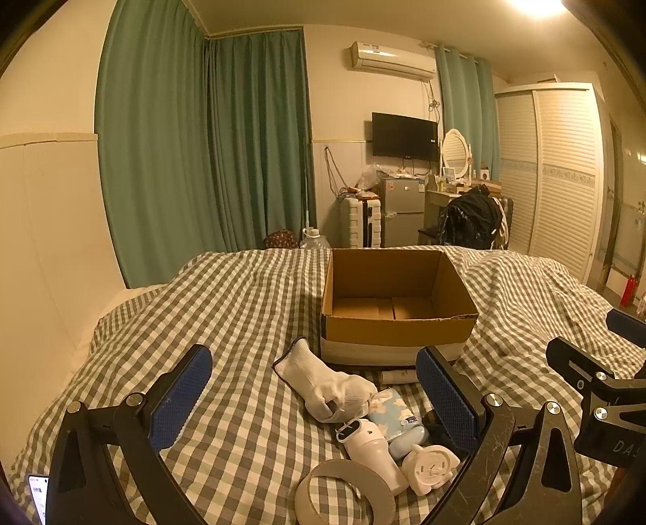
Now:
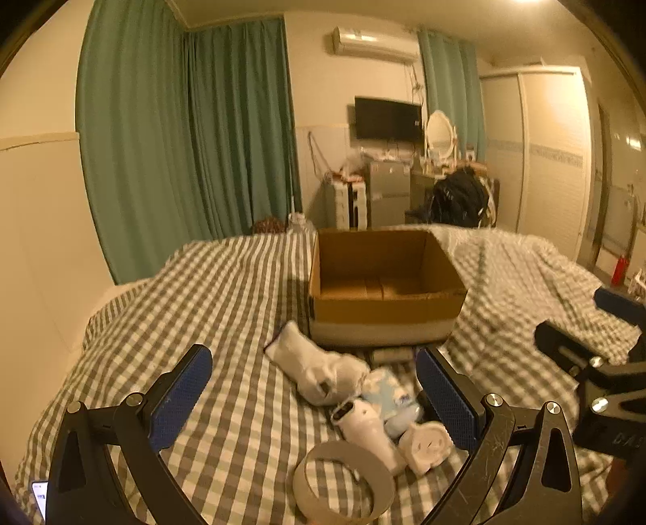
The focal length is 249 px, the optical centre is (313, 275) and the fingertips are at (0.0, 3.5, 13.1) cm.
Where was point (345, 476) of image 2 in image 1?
[346, 494]
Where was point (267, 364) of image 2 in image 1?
[275, 380]
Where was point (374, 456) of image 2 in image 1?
[377, 475]
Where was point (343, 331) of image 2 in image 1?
[353, 350]
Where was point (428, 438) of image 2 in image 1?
[431, 461]
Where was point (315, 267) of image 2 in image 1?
[328, 284]
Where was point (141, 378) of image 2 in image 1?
[149, 386]
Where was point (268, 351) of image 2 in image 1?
[278, 367]
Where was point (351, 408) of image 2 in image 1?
[357, 428]
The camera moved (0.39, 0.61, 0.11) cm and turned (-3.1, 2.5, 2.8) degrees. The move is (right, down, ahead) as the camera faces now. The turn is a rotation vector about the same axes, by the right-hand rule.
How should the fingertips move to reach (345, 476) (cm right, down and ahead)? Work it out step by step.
Same point in image 1: (346, 494)
Lens distortion: too large to triangulate
Depth by eye ~ 16.5 cm
Right of the camera ~ 2.8 cm
Down from the camera ~ 17.7 cm
Offset = (right, down, depth) - fingertips = (2.8, 17.7, 16.5) - (0.0, 3.5, 13.1) = (2.8, 14.2, 3.4) cm
If I closed now, would that point be between the fingertips? no
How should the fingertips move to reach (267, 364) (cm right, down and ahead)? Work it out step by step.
Same point in image 1: (275, 380)
Lens distortion: small
Corrected for the turn = (275, 380) rotated by (3.1, -2.5, -2.8) degrees = (270, 367)
Shift in x = 270 - 267 = 3 px, too small to triangulate
Depth by eye ~ 27.5 cm
Right of the camera ~ -5.4 cm
Down from the camera ~ 10.4 cm
Offset = (right, down, depth) - fingertips = (-5.4, 10.4, 27.5) - (0.0, 3.5, 13.1) = (-5.4, 6.9, 14.4) cm
If I closed now, would that point be between the fingertips? no
